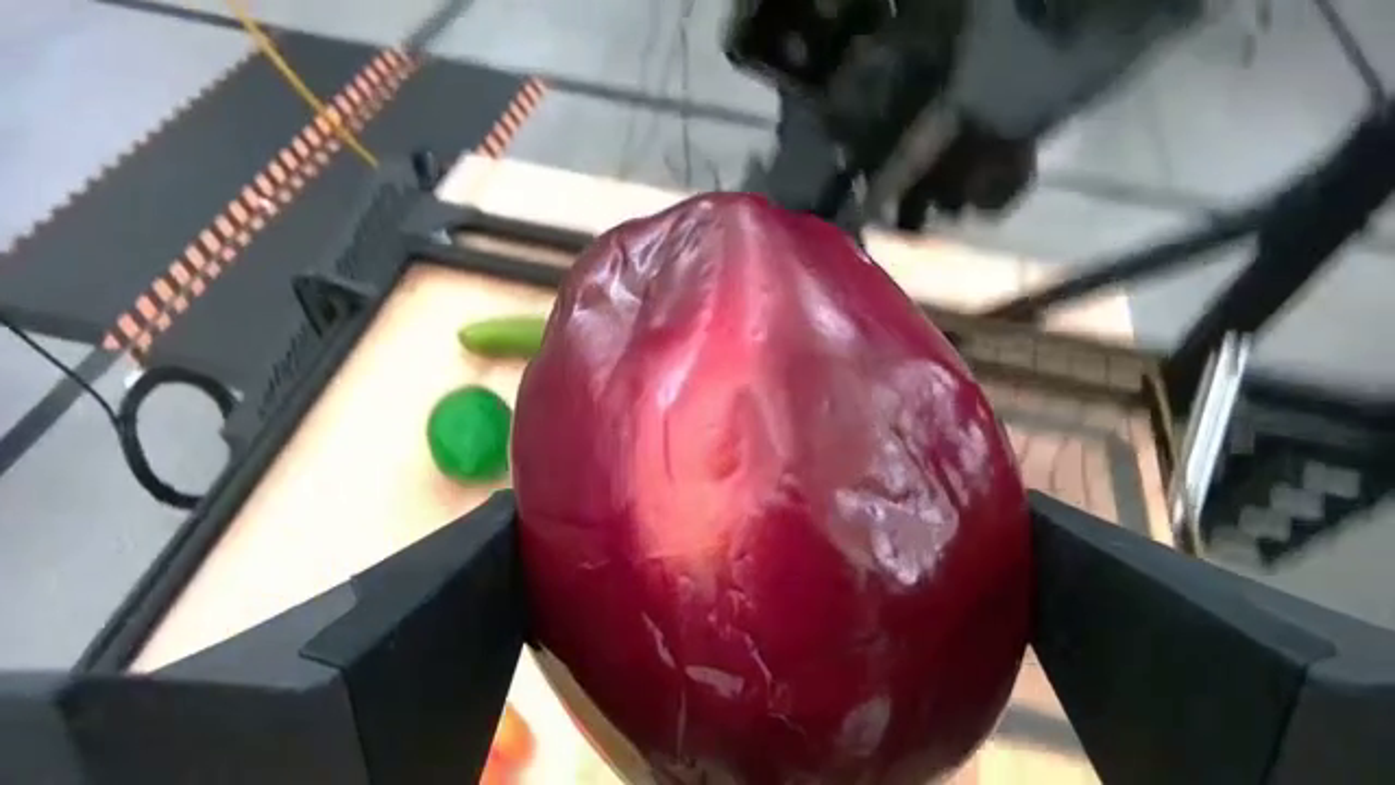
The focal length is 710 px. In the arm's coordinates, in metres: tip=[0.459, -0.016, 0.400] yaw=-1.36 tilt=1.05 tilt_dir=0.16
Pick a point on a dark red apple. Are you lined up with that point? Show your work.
Dark red apple: pixel (772, 500)
Going straight down, the gripper lands at: (768, 522)
Error right in the picture ≈ -0.005 m
Error up in the picture ≈ -0.015 m, after correcting for the viewing angle (in raw pixels, the point is above the landing spot)
Picture right, in the arm's axes = (cos(yaw), sin(yaw)) = (cos(-1.36), sin(-1.36)) = (0.209, -0.978)
Picture up, in the arm's axes = (-sin(yaw), cos(yaw)) = (0.978, 0.209)
Move = error right * picture right + error up * picture up = -0.005 * (0.209, -0.978) + (-0.015) * (0.978, 0.209) = (-0.016, 0.002) m
Target = tip + move = (0.459, -0.016) + (-0.016, 0.002) = (0.443, -0.014) m
Length of the move = sqrt((-0.016)^2 + 0.002^2) = 0.016 m
Lined up (within 0.02 m)? 0.016 < 0.02, so yes
